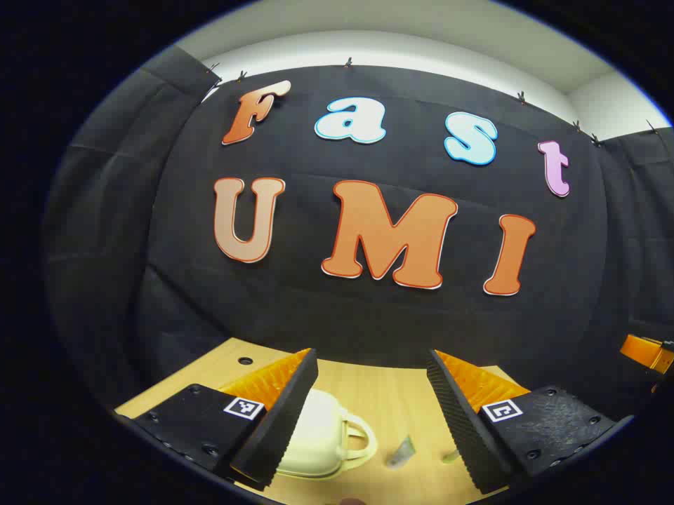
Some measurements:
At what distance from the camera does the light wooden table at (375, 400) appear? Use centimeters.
61.0 centimeters.

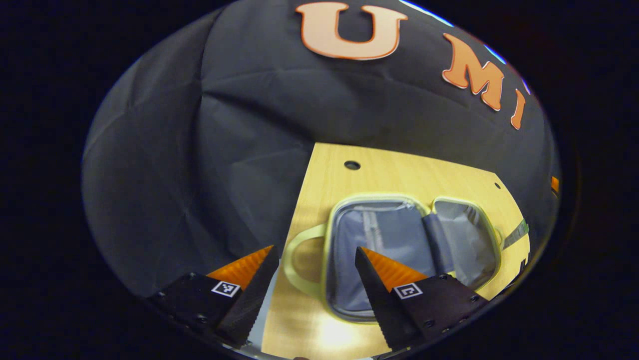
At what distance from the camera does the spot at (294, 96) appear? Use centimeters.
49.3 centimeters.

